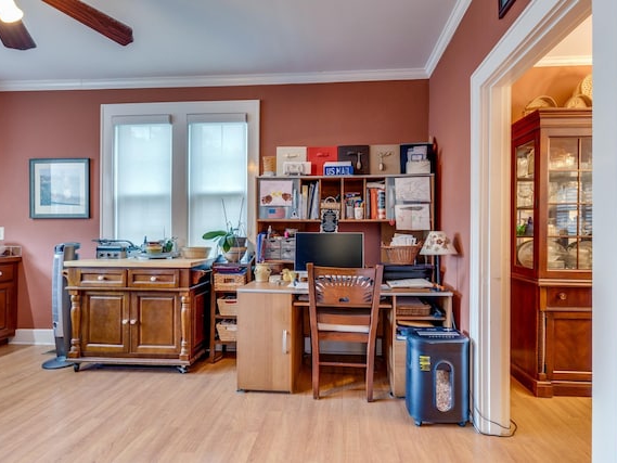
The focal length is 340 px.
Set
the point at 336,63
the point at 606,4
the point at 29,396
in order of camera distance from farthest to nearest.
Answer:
the point at 336,63 > the point at 29,396 > the point at 606,4

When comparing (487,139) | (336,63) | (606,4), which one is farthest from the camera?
(336,63)

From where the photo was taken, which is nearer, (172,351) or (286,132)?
(172,351)

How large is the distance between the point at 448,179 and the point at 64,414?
3.08 metres

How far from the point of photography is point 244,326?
2493 millimetres

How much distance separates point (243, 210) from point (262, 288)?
3.77ft

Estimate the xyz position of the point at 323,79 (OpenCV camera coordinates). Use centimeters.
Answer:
(15, -145, 328)

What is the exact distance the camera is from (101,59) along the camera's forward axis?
3074 mm

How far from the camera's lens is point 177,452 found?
1.82 meters

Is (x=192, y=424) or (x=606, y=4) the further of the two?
(x=192, y=424)

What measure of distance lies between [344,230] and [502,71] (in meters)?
1.82

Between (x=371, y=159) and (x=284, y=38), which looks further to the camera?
(x=371, y=159)

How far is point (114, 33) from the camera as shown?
2.02 meters

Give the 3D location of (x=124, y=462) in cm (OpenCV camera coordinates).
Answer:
(-92, 116, 175)

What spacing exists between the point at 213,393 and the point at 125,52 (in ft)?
9.36

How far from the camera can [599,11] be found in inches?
39.4

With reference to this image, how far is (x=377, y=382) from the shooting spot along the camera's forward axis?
8.71 ft

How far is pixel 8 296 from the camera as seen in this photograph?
3.50 meters

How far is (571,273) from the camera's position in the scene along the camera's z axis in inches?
93.1

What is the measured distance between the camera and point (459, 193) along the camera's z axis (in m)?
2.35

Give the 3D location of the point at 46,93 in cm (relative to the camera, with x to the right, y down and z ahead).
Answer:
(-269, -141, 359)

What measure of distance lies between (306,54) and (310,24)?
0.44 m

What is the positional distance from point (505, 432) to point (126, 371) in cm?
283
